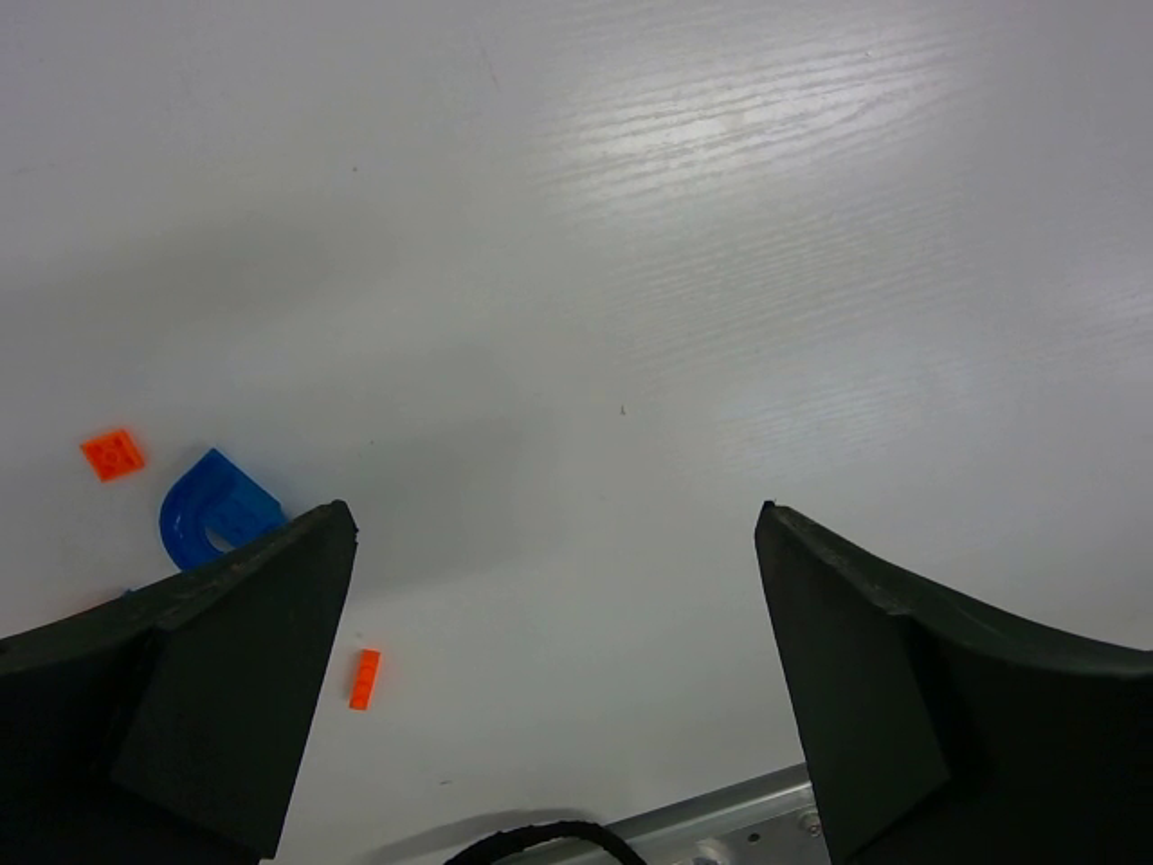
### Where, left or right, would the orange square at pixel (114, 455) be in a left-right mirrored copy of the picture?
Right.

### To group a napkin with the orange square, which side of the photo, left or right, should it be placed on?
Left.

### Rotate the picture 90 degrees anticlockwise: which edge, bottom or top, is the blue arched lego at pixel (218, 500) now closer to?
Bottom.

